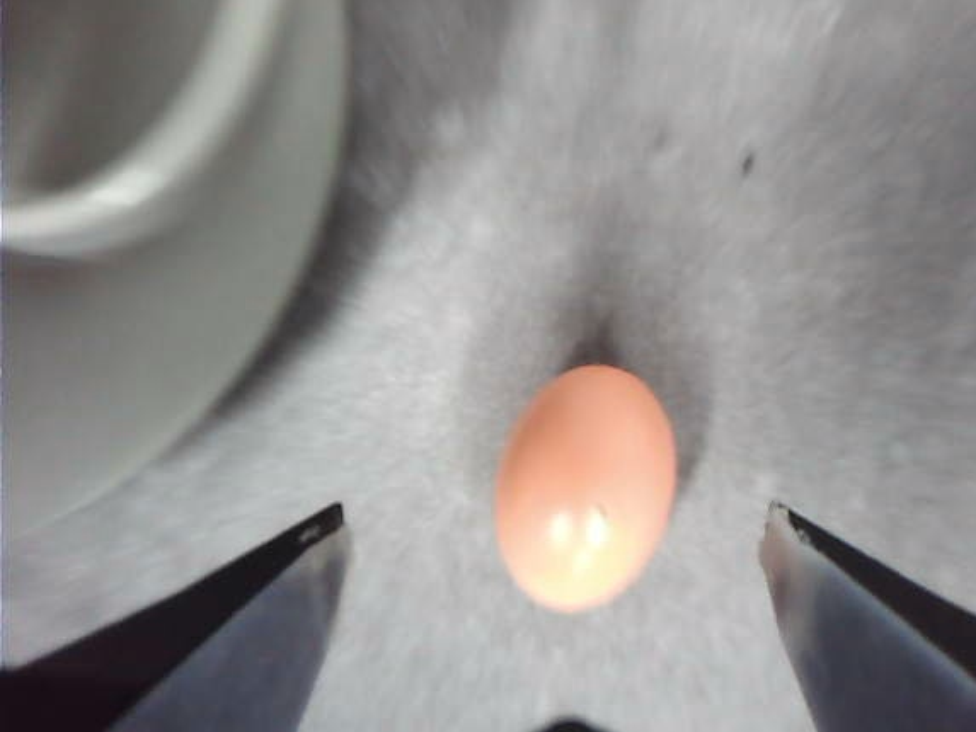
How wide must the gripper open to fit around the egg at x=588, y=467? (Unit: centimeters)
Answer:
Approximately 4.2 cm.
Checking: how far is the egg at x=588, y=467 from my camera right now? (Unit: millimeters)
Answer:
Estimated at 176 mm.
